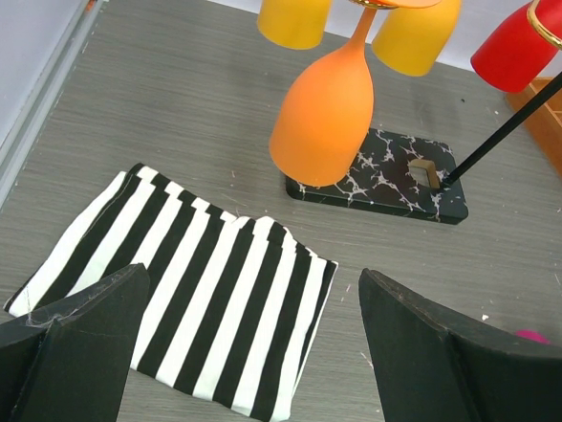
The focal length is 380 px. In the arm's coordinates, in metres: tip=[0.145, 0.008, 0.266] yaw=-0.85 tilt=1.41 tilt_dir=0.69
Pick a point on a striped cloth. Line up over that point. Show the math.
Striped cloth: at (240, 291)
Spot straight below the gripper: (205, 374)
Error right in the image ≈ 0.031 m
Error up in the image ≈ 0.087 m
Image right, in the arm's axes = (cos(yaw), sin(yaw)) = (cos(-0.85), sin(-0.85)) = (0.660, -0.751)
Image up, in the arm's axes = (-sin(yaw), cos(yaw)) = (0.751, 0.660)
Move = error right × image right + error up × image up = 0.031 × (0.660, -0.751) + 0.087 × (0.751, 0.660) = (0.086, 0.034) m
New position = tip + move = (0.145, 0.008) + (0.086, 0.034) = (0.231, 0.042) m
Distance to move = √(0.086² + 0.034²) = 0.092 m
Lined up to begin with (within 0.02 m)? 0.092 ≥ 0.02, so no
